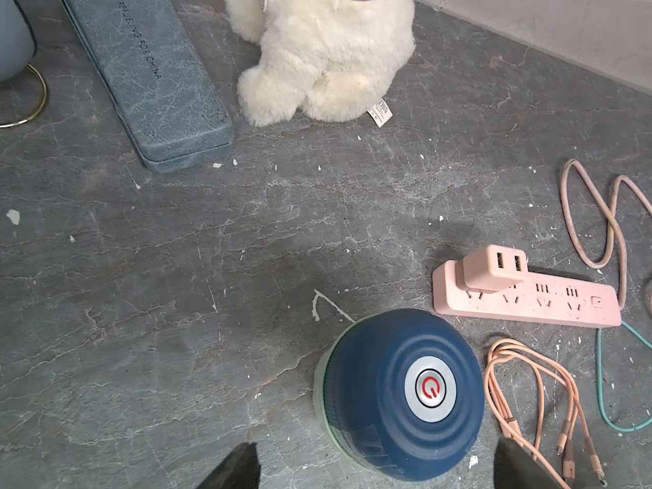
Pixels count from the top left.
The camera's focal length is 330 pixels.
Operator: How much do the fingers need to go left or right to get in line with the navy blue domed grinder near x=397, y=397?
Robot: 1.1 cm to the right
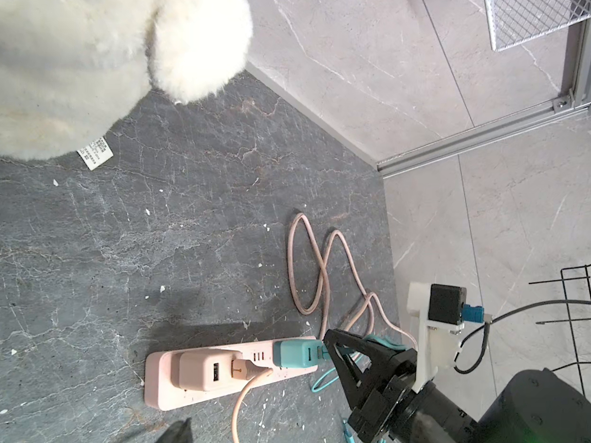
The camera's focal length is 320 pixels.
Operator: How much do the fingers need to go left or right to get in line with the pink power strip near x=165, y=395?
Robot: 11.1 cm to the left
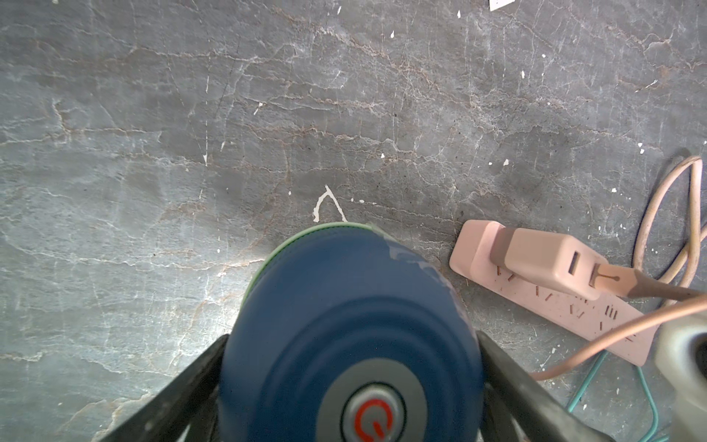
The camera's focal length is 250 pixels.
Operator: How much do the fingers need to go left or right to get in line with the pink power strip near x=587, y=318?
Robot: 20.0 cm to the right
